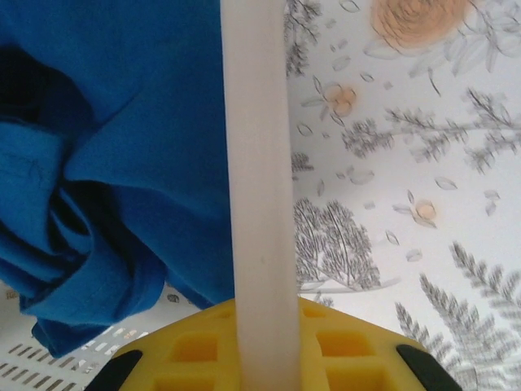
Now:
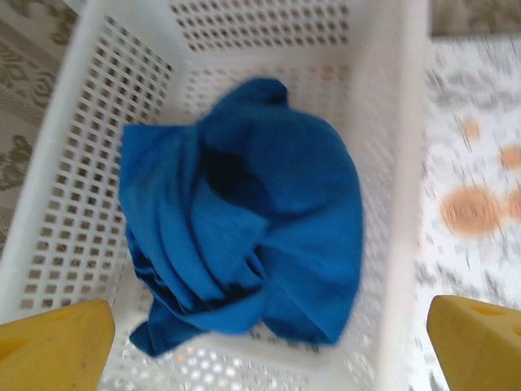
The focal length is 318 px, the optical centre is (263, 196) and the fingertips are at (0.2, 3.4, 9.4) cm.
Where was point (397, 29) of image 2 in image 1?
out of view
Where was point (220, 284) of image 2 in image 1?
[47, 255]
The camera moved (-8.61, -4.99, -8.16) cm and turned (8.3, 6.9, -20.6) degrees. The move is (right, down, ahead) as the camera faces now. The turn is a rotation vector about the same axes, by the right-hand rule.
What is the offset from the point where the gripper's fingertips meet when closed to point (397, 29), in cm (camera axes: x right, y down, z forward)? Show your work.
In image 1: out of view, so can't triangulate
Depth ≈ 20.7 cm
Right of the camera ≈ 8.9 cm
Down from the camera ≈ -11.0 cm
Offset = (right, down, depth) - fingertips = (8.9, -11.0, 20.7) - (0.2, 3.4, 9.4) = (8.7, -14.4, 11.3) cm
If I closed now, would that point be between the fingertips? no
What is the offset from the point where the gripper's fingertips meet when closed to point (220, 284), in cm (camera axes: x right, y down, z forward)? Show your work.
In image 1: (47, 255)
Lens distortion: small
Without the rotation = (47, 255) rotated by (-8.3, -6.9, 20.6) degrees = (-36, 213)
Parallax in x = -36 - 220 = -256 px
Pixels from centre = -36 - 263 = -299 px
Depth = (focal length × move right - pixels from centre × move ahead) / parallax = (318 × (-8.61) - (-299) × (-8.16)) / (-256) = (-2737.98 - 2439.84) / (-256) = -5177.82 / (-256) = 20.2 cm
Right of the camera = (x - centre x) × depth / focal length = (220 - 263) × 20.2 / 318 = -2.7 cm
Down from the camera = (y - centre y) × depth / focal length = (284 - 196) × 20.2 / 318 = 5.6 cm
Offset = (right, down, depth) - fingertips = (-2.7, 5.6, 20.2) - (0.2, 3.4, 9.4) = (-2.9, 2.2, 10.8) cm
If I closed now, would that point be between the fingertips? no
